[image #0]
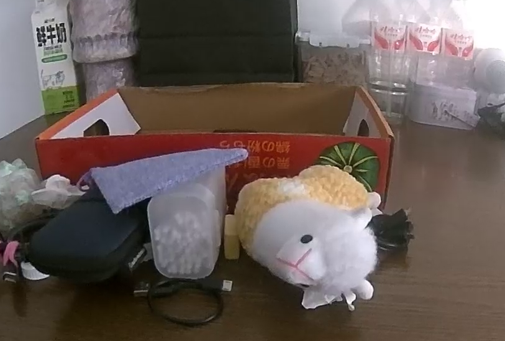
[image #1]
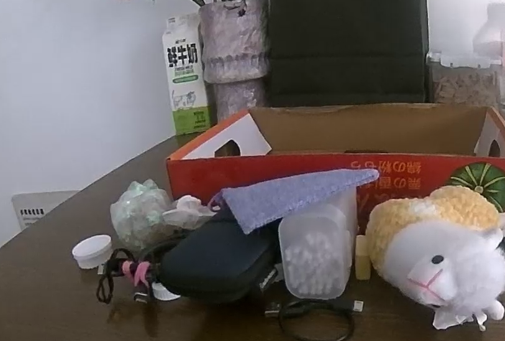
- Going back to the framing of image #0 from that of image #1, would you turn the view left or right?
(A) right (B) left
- (A)
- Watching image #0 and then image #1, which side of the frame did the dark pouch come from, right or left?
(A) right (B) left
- (B)
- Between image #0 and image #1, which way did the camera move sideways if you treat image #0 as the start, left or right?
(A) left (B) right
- (A)
